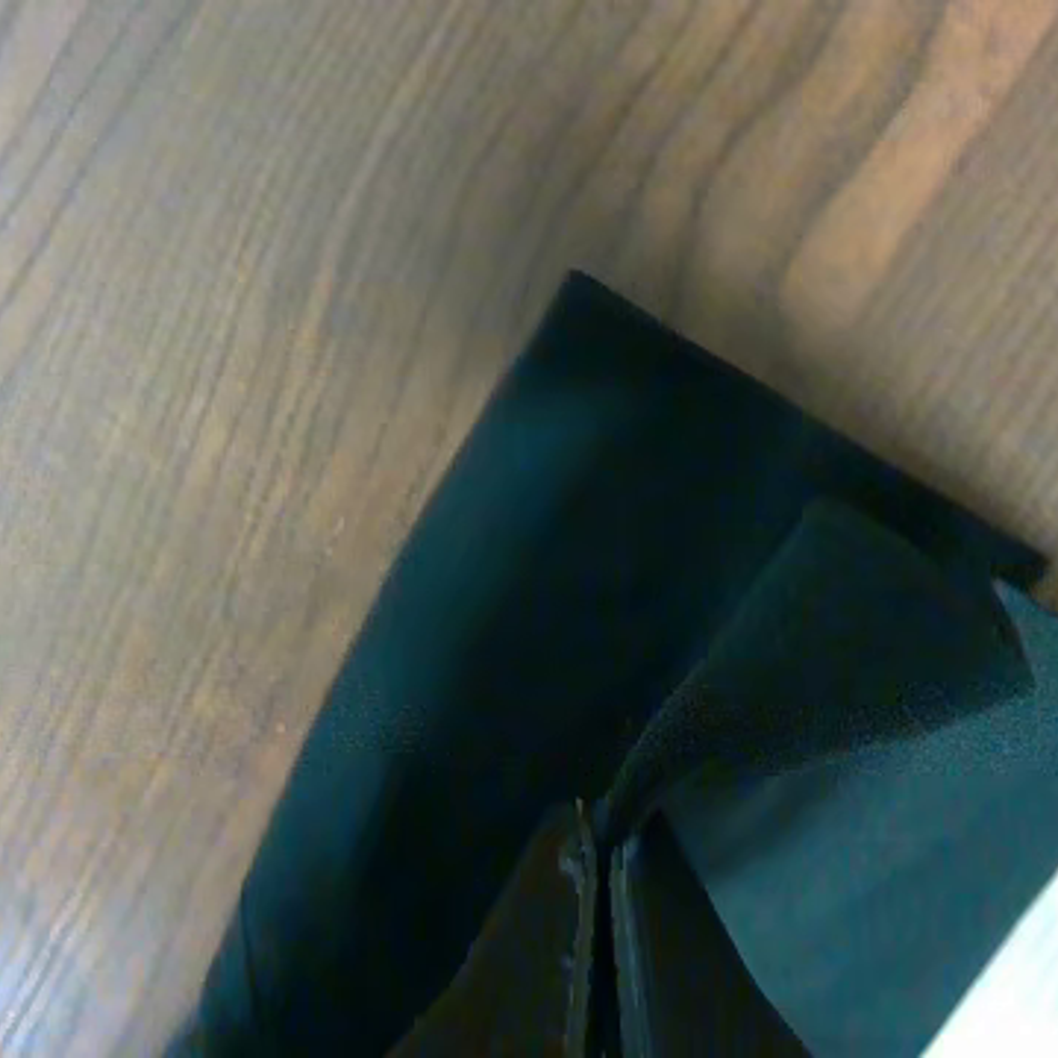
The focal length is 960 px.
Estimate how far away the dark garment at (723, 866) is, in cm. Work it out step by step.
Physical span: about 15.4 cm
Edge pixels: (357, 641), (950, 1006)
Span in the image = sqrt((950 - 357)^2 + (1006 - 641)^2) = 696 px
Distance from the camera = focal length * physical span / span in the image = 960 * 15.4 / 696 = 21.2 cm
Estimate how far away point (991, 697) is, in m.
0.182
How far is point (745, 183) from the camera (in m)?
0.203
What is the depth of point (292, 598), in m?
0.243
